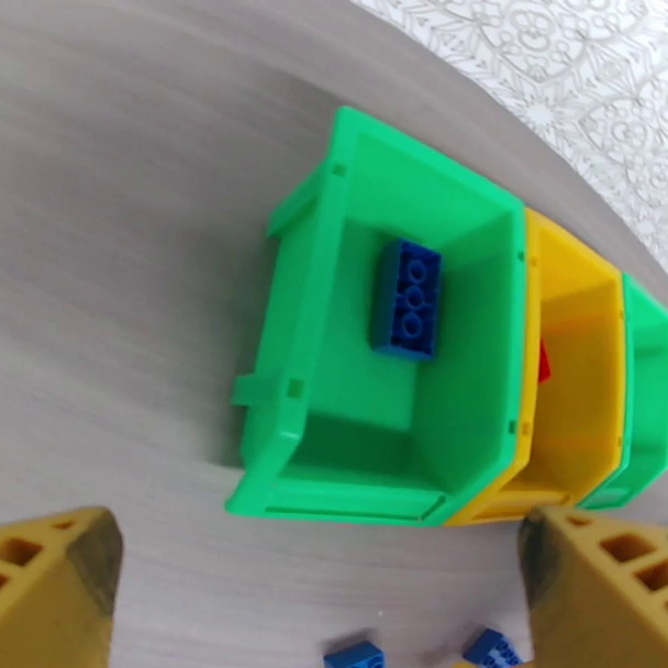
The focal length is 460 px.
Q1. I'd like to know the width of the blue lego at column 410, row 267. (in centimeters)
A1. 3.7cm

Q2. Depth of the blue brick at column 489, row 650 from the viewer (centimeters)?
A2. 24.8cm

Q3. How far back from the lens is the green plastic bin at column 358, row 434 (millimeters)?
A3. 250mm

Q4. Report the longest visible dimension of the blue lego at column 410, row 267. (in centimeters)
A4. 6.7cm

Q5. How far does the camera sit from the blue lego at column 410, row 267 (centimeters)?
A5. 25.5cm

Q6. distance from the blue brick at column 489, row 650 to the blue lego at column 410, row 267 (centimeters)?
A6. 28.5cm

